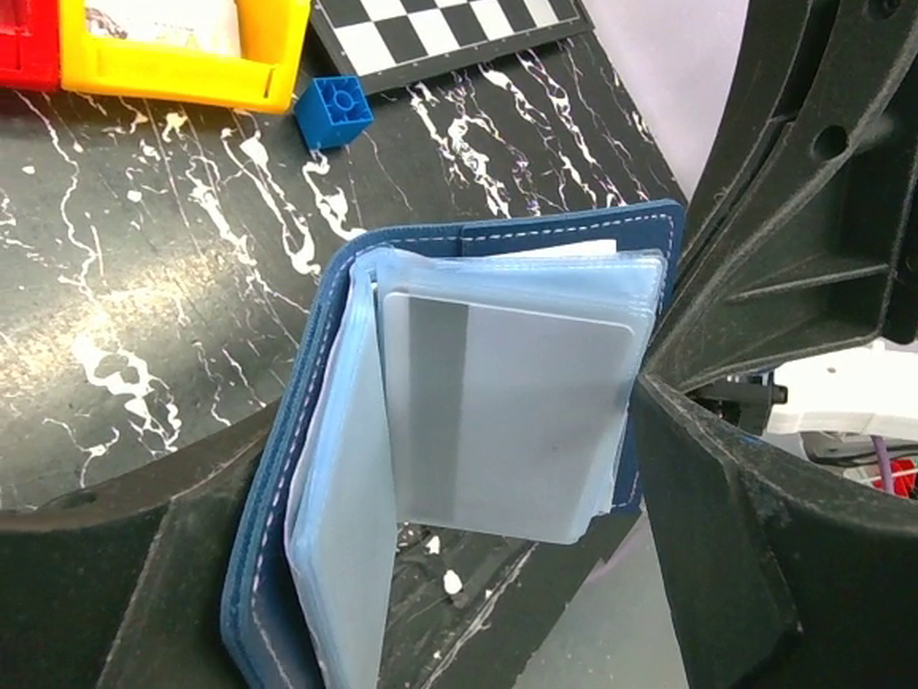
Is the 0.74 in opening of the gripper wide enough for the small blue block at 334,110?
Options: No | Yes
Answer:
No
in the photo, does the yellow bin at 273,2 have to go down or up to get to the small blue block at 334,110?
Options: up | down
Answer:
down
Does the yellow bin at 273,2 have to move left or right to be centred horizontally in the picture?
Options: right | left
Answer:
right
